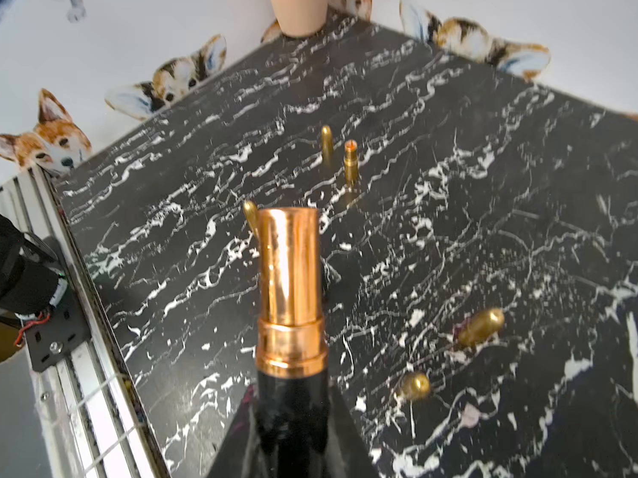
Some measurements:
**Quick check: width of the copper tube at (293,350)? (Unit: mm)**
Roughly 14 millimetres.

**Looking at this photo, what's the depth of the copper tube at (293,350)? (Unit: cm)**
6.6 centimetres from the camera.

